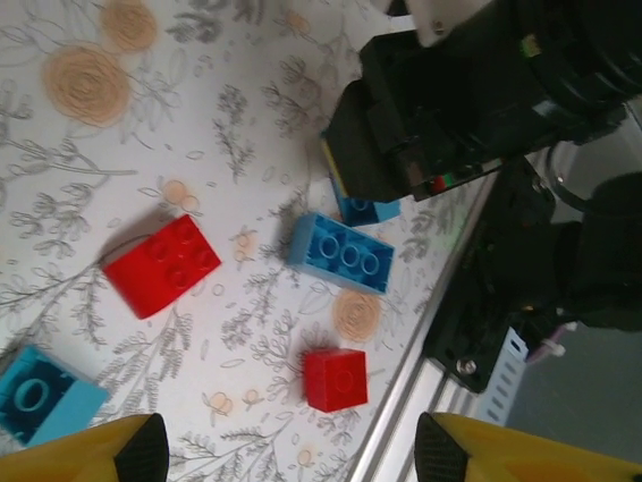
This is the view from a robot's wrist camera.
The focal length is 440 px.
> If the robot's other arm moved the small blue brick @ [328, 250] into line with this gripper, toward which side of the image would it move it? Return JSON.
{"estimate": "left"}
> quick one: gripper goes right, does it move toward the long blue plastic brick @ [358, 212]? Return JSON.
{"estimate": true}
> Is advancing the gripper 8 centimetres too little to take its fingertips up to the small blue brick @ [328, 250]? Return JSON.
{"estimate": true}
